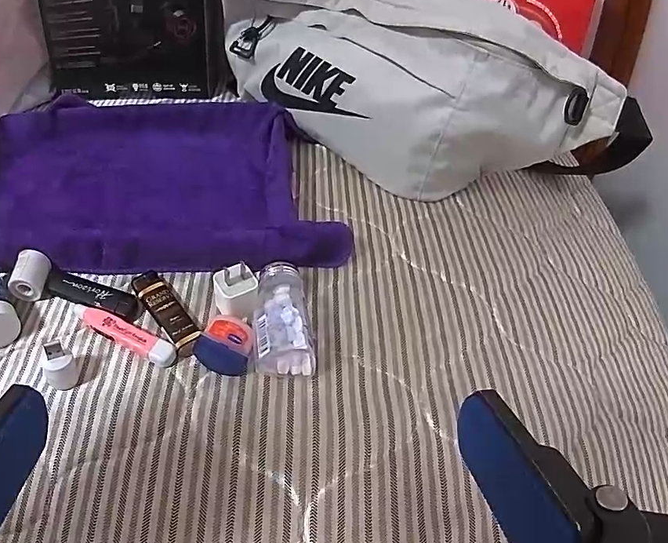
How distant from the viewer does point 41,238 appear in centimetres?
32.4

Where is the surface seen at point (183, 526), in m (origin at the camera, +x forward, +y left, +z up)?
(0.236, 0.079, -0.145)

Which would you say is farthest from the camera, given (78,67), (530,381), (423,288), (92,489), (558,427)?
(78,67)

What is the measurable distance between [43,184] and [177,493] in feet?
1.104

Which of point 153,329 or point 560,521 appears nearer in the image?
point 560,521

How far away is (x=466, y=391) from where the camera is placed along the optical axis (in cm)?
32.1

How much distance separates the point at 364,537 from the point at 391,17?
41.2 centimetres

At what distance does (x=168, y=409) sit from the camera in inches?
11.18

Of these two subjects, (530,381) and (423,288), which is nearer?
(530,381)

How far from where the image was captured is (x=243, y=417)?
0.945 ft

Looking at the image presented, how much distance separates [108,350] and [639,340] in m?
0.442

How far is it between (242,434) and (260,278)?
111 millimetres

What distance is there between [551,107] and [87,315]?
1.360 ft

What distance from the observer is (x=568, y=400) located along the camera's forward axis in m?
0.325

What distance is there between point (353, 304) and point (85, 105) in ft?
1.229

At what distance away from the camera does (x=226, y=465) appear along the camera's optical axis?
0.871 feet

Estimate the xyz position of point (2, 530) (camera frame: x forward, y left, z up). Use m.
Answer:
(0.206, 0.188, -0.160)

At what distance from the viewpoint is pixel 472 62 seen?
0.353 meters

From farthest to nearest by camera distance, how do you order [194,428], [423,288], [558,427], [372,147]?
1. [372,147]
2. [423,288]
3. [558,427]
4. [194,428]

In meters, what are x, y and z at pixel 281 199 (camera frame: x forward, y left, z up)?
(0.385, 0.042, 0.058)

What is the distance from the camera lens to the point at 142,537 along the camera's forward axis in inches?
8.90

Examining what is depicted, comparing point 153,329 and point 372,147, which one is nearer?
point 153,329

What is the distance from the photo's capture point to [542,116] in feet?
1.241
